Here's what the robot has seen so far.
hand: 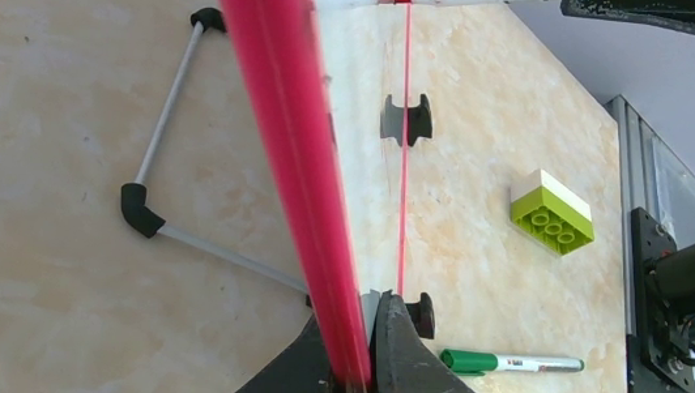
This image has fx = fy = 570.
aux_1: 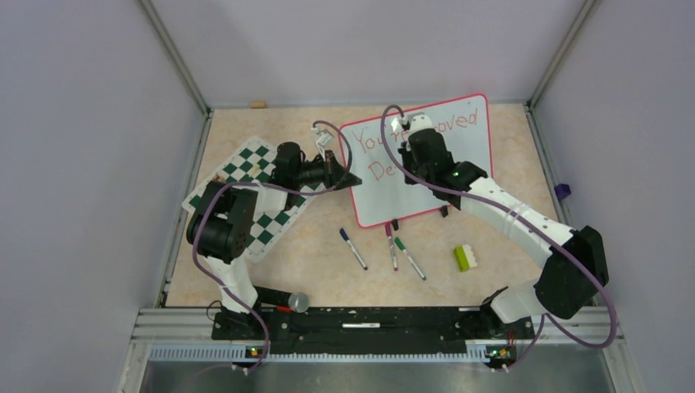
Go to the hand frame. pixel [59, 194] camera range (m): 0.24
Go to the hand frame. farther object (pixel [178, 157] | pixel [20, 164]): pixel [178, 157]
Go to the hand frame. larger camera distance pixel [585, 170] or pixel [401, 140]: pixel [585, 170]
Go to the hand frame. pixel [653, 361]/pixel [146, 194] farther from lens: pixel [653, 361]
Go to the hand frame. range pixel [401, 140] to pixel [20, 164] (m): 0.25
